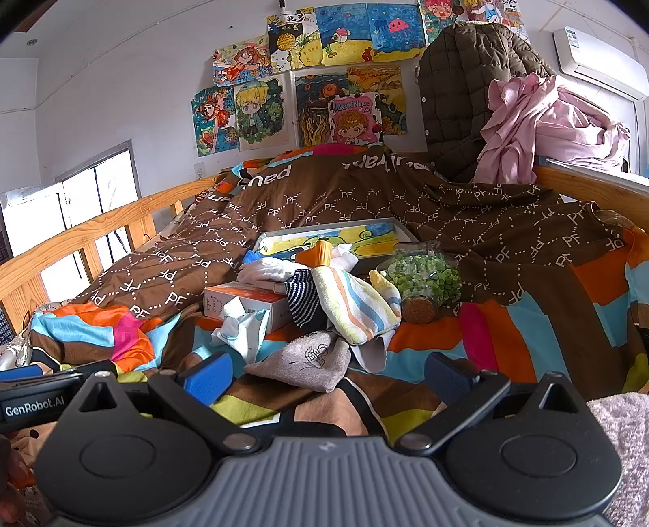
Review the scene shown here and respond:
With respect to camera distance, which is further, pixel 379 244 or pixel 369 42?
pixel 369 42

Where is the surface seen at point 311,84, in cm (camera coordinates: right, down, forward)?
(-9.1, -96.9, 124.2)

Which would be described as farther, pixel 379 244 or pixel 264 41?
pixel 264 41

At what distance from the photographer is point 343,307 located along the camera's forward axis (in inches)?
14.64

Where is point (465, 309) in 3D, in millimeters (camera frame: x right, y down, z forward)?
(188, 39, 387)

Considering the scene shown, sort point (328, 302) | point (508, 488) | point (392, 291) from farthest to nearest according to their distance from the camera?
point (392, 291)
point (328, 302)
point (508, 488)

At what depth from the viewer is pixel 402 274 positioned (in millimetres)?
467

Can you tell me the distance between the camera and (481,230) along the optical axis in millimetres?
588

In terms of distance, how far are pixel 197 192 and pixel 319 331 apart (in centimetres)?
101.3

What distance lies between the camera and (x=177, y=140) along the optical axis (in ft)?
4.593

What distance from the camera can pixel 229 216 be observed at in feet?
2.782

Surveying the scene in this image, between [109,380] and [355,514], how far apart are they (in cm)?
7.5

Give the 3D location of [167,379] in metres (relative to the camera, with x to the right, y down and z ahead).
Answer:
(-0.049, 0.030, 0.077)

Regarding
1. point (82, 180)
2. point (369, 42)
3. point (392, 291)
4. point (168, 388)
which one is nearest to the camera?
point (168, 388)

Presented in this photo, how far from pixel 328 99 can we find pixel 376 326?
51.65 inches

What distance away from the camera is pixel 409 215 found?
0.807 m

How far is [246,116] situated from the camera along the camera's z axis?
1333 mm

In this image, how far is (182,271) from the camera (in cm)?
53.2

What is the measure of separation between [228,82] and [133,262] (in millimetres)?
1205

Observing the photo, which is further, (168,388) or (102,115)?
(102,115)

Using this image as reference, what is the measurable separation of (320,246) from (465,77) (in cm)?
87.8

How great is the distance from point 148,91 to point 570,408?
203.2cm

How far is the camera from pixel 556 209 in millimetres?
436
